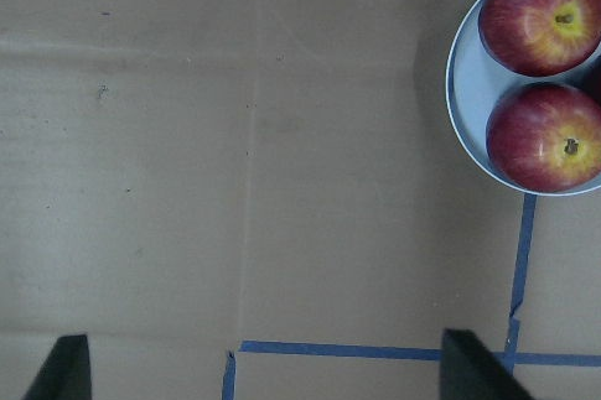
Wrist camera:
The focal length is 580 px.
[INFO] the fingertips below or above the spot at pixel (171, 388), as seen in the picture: above
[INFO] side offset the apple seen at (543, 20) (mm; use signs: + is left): -203
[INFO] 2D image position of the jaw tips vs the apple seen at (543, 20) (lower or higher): lower
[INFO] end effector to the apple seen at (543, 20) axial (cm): 24
